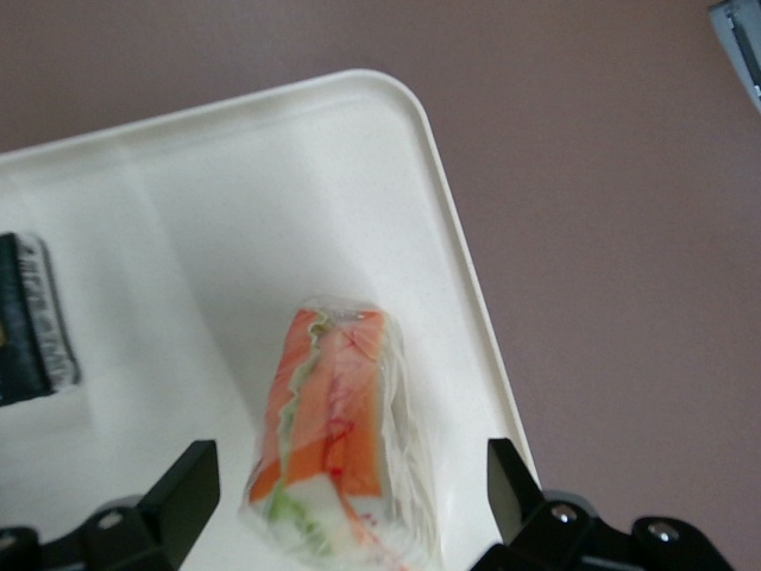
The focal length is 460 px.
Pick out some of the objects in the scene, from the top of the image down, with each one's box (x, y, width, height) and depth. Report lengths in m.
1. white tray: [0, 70, 533, 501], 0.231 m
2. plastic wrapped sandwich: [246, 301, 193, 270], 0.133 m

